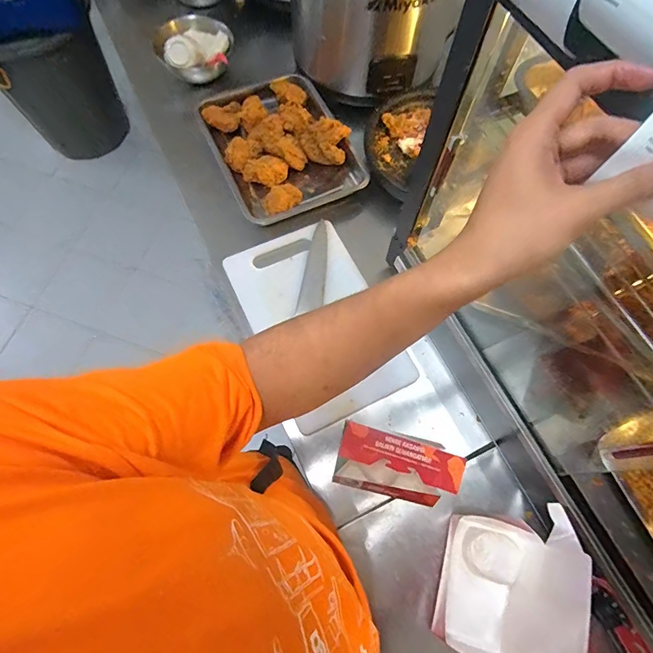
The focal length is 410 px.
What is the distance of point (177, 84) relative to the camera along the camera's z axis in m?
1.065

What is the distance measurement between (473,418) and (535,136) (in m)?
0.600

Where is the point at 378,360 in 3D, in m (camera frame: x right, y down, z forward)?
(0.043, 0.028, 0.340)

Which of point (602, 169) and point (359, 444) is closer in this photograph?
point (602, 169)

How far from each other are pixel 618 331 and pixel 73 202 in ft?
6.494

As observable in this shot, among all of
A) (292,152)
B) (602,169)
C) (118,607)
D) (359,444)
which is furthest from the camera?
(292,152)

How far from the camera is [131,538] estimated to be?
201mm

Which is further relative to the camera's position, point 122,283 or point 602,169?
point 122,283

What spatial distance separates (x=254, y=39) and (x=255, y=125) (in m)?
0.469

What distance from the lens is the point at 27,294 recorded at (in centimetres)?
166.3

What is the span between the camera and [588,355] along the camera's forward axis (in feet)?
2.023

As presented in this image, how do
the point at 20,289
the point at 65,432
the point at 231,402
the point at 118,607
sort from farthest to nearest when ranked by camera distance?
the point at 20,289 > the point at 231,402 > the point at 65,432 > the point at 118,607

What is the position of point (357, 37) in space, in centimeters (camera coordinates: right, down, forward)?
(6.6, -60.3, 86.2)

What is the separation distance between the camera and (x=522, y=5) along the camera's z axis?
30.5 cm

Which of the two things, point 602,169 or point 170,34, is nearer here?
point 602,169

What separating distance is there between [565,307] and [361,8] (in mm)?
688

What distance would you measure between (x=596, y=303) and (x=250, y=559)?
578mm

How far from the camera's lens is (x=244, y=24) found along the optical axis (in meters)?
1.153

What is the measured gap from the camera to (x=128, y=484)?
221 mm

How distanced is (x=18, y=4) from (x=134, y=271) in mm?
916

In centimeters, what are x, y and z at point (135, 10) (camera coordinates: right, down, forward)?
(-51.8, -85.8, 112.1)

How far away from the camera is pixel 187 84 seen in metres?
1.038

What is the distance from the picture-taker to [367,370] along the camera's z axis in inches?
13.69
